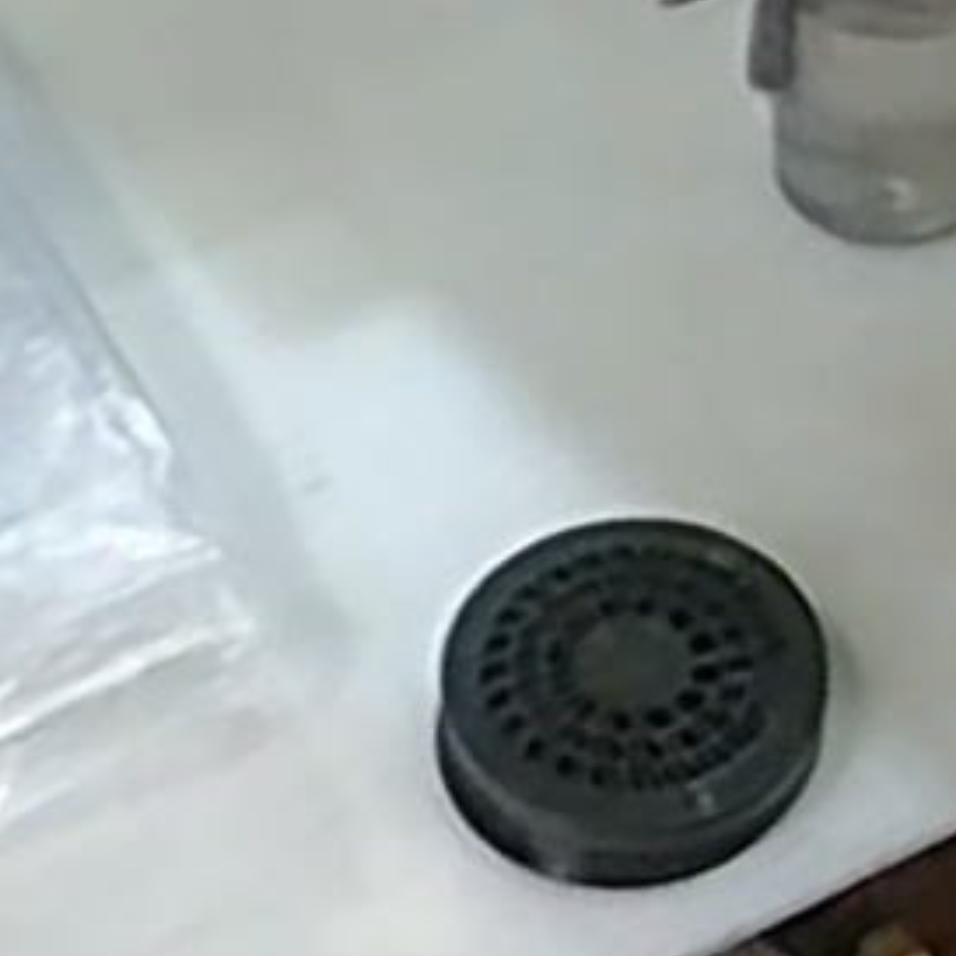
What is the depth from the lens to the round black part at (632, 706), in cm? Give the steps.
Edges: (435, 706), (827, 703)
Actual size across the line of sight: about 10.4 cm
Size in the image = sqrt((827 - 435)^2 + (706 - 703)^2) = 392 px
Focal length: about 2610 px
Distance from the camera = focal length * actual size / size in the image = 2610 * 10.4 / 392 = 69.2 cm
